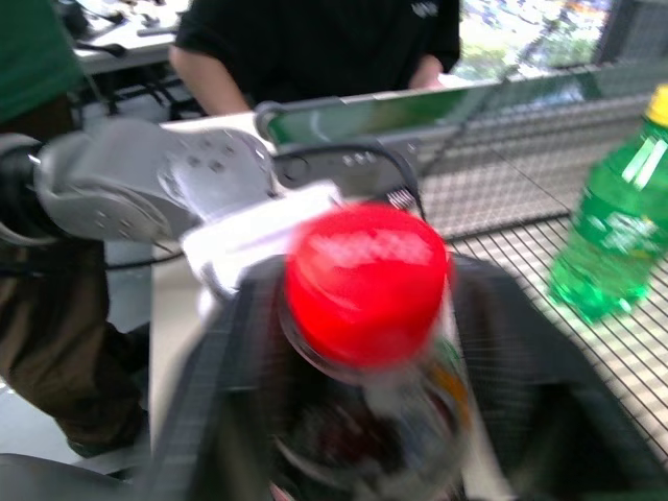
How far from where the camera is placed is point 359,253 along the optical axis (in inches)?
2.77

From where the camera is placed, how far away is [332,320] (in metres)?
0.067

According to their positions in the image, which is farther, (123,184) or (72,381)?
(72,381)

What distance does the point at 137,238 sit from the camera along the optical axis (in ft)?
0.731

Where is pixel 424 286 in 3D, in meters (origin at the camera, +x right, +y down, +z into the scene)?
(0.016, 0.006, 0.069)

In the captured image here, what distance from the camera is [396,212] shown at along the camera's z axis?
0.075 m

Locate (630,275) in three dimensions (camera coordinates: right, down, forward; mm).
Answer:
(195, 17, 261)

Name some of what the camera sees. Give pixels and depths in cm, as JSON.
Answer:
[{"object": "red cap", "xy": [365, 283], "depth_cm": 6.8}]

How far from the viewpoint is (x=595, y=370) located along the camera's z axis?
0.066 meters

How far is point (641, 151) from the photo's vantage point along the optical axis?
23.4cm

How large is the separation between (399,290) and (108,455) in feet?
3.502

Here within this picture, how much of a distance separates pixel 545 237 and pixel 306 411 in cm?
34.5

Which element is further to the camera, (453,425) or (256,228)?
(256,228)

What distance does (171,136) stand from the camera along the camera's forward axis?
210mm

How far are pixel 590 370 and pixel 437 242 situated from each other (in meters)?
0.032

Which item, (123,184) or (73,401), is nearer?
(123,184)

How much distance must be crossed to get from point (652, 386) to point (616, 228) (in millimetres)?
105

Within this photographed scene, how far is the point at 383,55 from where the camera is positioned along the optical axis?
32.87 inches
